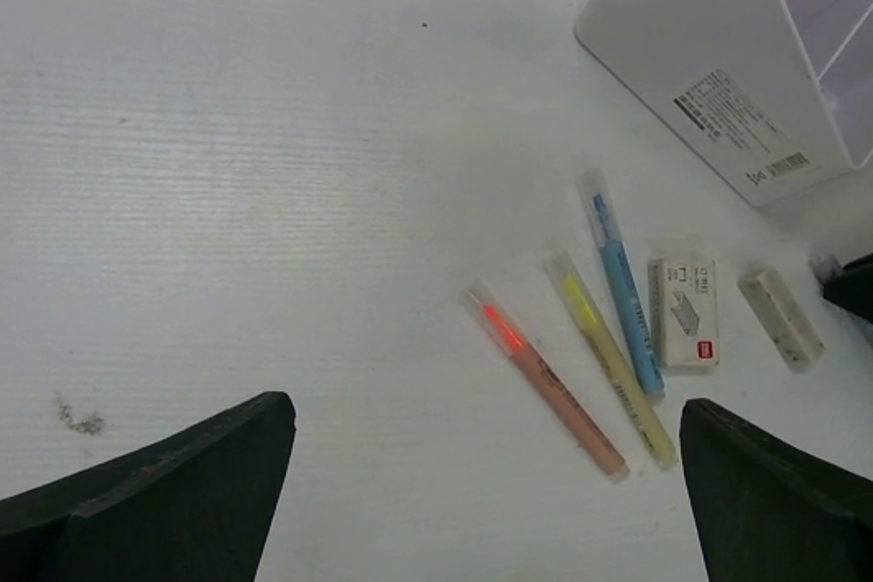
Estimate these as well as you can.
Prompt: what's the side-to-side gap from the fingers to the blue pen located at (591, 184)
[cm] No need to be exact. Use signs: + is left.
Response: -5

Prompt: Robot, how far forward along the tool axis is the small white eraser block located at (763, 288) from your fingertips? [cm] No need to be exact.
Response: 14

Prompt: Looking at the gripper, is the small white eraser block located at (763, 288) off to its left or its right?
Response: right

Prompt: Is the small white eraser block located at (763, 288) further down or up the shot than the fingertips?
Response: up

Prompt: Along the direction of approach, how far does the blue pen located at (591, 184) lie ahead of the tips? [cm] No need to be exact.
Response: 18

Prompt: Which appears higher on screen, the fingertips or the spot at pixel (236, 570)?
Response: the fingertips

